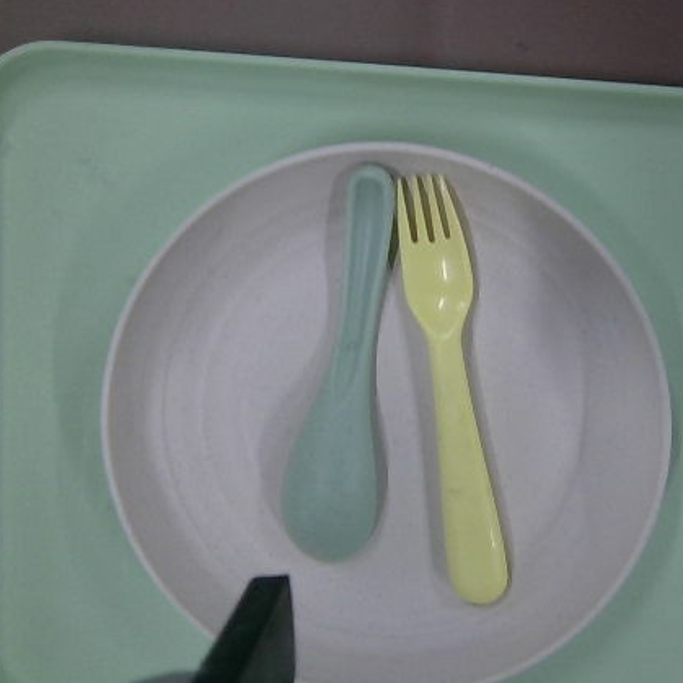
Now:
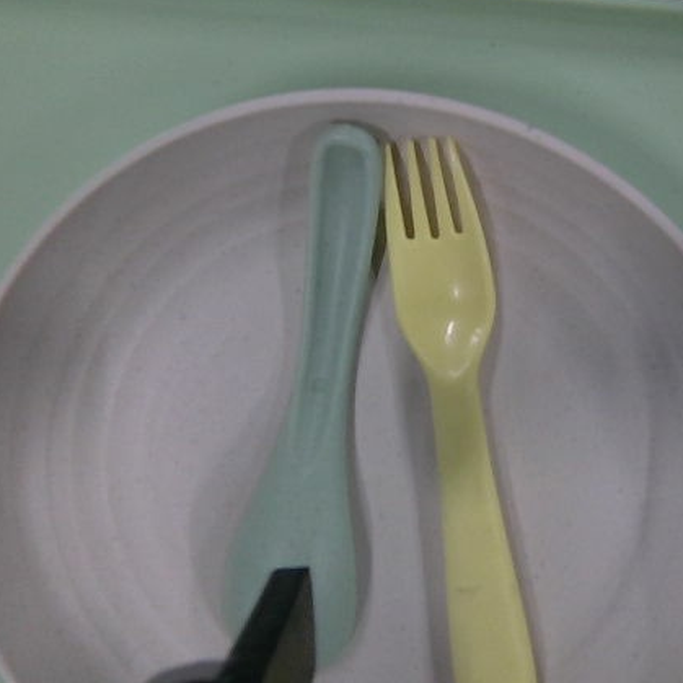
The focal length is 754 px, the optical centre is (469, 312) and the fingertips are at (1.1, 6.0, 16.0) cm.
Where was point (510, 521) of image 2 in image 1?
[486, 444]
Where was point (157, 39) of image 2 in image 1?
[247, 110]
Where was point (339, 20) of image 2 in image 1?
[367, 96]
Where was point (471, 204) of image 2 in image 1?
[456, 219]
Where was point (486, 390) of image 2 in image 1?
[467, 348]
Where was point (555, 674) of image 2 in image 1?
[520, 556]
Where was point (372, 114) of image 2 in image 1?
[388, 159]
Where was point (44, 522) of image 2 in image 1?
[160, 444]
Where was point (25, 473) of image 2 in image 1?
[148, 408]
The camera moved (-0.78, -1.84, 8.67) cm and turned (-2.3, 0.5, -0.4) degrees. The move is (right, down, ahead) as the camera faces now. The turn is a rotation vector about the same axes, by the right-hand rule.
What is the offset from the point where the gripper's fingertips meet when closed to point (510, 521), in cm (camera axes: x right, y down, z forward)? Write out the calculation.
Same point in image 1: (486, 444)
Lens distortion: small
With the camera's turn undone = (486, 444) rotated by (2.3, -0.5, 0.4) degrees = (479, 413)
Disparity in y = 413 - 521 = -108 px
Pixels from centre = 413 - 312 = 101 px
Depth = (focal length * move down - pixels from centre * move ahead) / disparity = (754 * (-1.84) - 101 * 8.67) / (-108) = (-1387.36 - 875.67) / (-108) = -2263.03 / (-108) = 21.0 cm
Right of the camera = (x - centre x) * depth / focal length = (510 - 469) * 21.0 / 754 = 1.1 cm
Down from the camera = (y - centre y) * depth / focal length = (521 - 312) * 21.0 / 754 = 5.8 cm
From the fingertips = (right, down, depth) - fingertips = (1.1, 5.8, 21.0) - (1.1, 6.0, 16.0) = (0.0, -0.2, 5.0) cm
Between the fingers? no
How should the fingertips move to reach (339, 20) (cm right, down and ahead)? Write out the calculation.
Same point in image 1: (367, 96)
Lens distortion: small
With the camera's turn undone = (367, 96) rotated by (2.3, -0.5, 0.4) degrees = (361, 62)
Disparity in y = 62 - 20 = 42 px
Pixels from centre = 62 - 312 = -250 px
Depth = (focal length * move down - pixels from centre * move ahead) / disparity = (754 * (-1.84) - (-250) * 8.67) / 42 = (-1387.36 - (-2167.5)) / 42 = 780.14 / 42 = 18.6 cm
Right of the camera = (x - centre x) * depth / focal length = (339 - 469) * 18.6 / 754 = -3.2 cm
Down from the camera = (y - centre y) * depth / focal length = (20 - 312) * 18.6 / 754 = -7.2 cm
From the fingertips = (right, down, depth) - fingertips = (-3.2, -7.2, 18.6) - (1.1, 6.0, 16.0) = (-4.3, -13.2, 2.6) cm
Between the fingers? no
